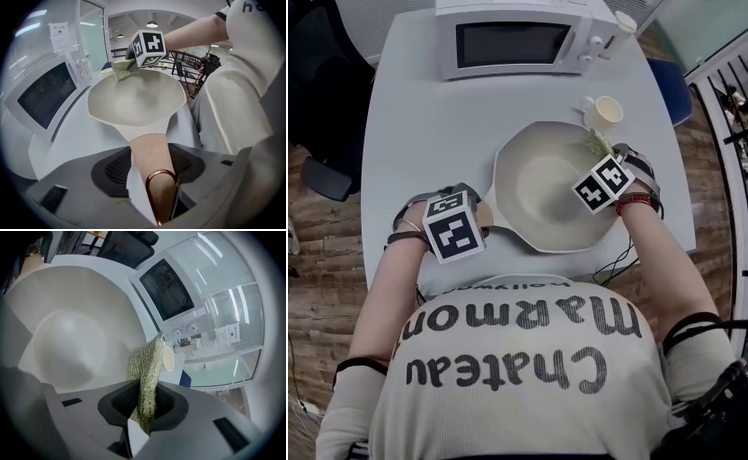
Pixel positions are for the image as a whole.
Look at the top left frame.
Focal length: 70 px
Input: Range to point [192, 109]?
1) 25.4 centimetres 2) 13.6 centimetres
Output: 1)
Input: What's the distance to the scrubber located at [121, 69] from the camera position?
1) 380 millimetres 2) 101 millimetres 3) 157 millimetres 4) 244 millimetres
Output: 4)
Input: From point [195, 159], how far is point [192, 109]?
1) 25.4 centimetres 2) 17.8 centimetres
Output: 1)
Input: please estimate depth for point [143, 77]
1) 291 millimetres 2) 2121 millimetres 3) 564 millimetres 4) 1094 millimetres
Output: 1)
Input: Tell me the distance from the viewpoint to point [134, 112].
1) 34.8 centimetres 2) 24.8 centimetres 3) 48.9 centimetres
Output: 2)
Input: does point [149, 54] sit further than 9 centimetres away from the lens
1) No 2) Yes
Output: 2)
